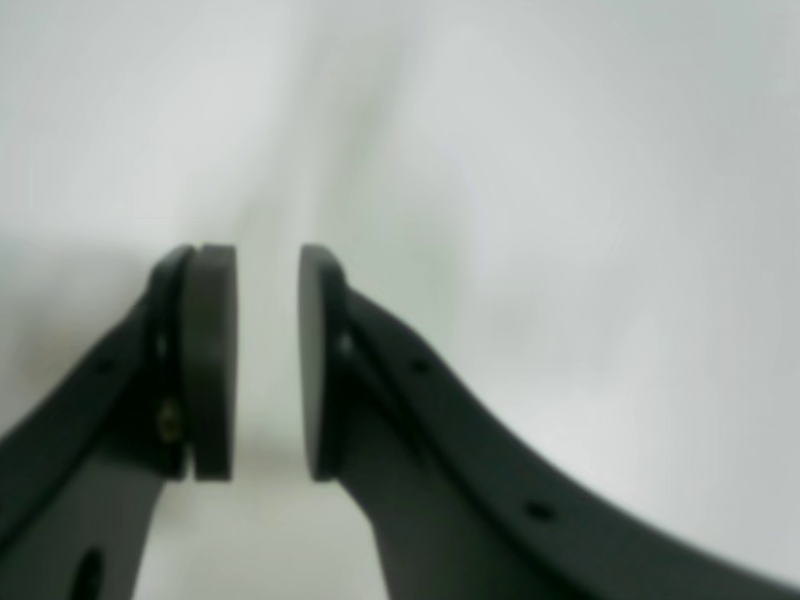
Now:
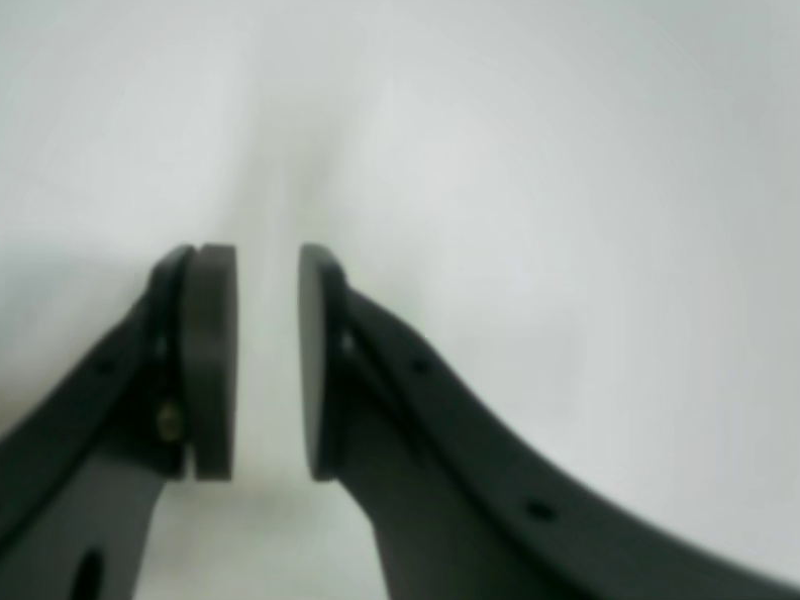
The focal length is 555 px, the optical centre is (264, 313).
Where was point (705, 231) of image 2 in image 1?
[692, 115]
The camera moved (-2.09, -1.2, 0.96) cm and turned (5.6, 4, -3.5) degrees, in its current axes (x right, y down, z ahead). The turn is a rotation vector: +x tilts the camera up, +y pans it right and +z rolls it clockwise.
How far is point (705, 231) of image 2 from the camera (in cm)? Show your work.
In image 1: (692, 115)
Lens distortion: small
With the camera's turn undone = (692, 115) rotated by (-5.6, -4, 3.5) degrees = (632, 205)
Parallax in x = 632 − 705 = -73 px
Pixels from centre = 632 − 264 = 368 px
Depth = (focal length × move right − pixels from centre × move ahead) / parallax = (555 × (-2.09) − 368 × 0.96) / (-73) = (-1159.95 − 353.28) / (-73) = -1513.23 / (-73) = 20.7 cm
